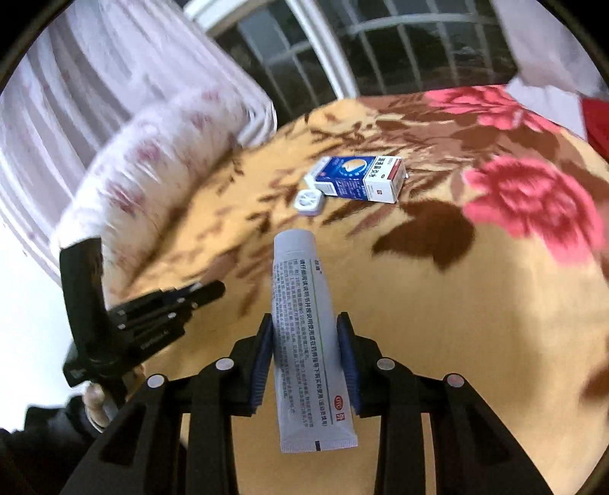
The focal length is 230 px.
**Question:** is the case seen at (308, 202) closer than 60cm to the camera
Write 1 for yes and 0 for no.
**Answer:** 1

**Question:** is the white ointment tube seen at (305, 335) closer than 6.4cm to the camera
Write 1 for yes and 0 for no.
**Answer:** 0

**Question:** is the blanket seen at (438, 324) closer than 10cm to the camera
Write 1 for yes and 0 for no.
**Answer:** 0

